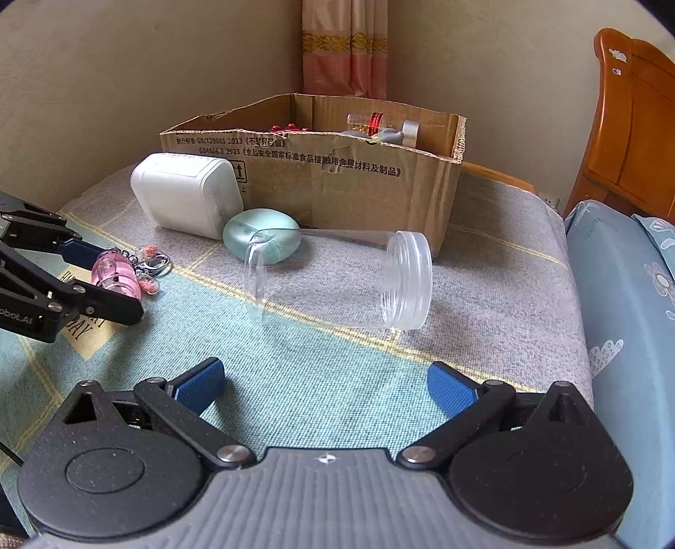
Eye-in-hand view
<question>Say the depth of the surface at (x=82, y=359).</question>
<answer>around 14.9 cm</answer>
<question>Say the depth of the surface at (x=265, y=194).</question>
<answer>around 23.5 cm</answer>
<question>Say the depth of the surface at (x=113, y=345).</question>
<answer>around 15.9 cm</answer>
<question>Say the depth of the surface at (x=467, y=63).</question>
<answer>around 76.1 cm</answer>
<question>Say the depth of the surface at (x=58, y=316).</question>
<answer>around 10.5 cm</answer>
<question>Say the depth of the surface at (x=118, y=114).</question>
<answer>around 37.5 cm</answer>
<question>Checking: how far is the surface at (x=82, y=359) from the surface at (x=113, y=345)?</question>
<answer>around 2.5 cm</answer>
